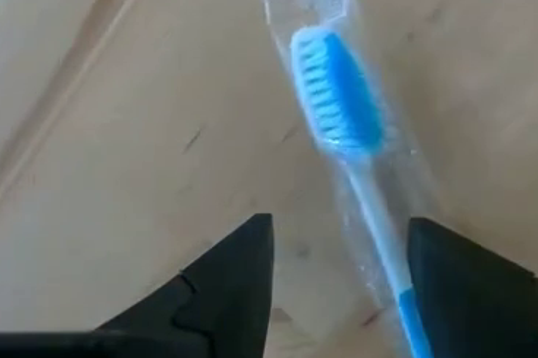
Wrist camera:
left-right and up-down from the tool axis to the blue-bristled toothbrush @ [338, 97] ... 0.1 cm left / 3.0 cm up
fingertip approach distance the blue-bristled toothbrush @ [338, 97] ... 1.3 cm
